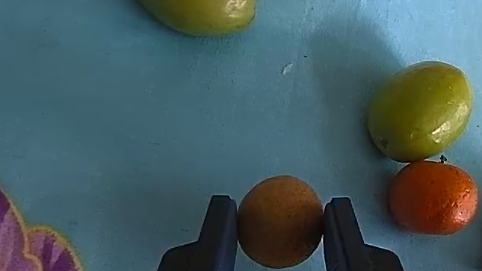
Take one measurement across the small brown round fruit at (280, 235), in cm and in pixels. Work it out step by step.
Actual span: about 2.5 cm
Edges: (280, 176), (280, 268)
Span in pixels = 268 - 176 = 92 px
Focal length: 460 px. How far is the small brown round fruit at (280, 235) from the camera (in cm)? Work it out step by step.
Distance from the camera = focal length * actual span / span in pixels = 460 * 2.5 / 92 = 12.5 cm
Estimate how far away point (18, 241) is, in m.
0.12
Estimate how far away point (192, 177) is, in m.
0.15
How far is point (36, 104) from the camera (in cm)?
13.8
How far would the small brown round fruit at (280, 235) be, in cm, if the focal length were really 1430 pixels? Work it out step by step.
Distance from the camera = focal length * actual span / span in pixels = 1430 * 2.5 / 92 = 38.9 cm
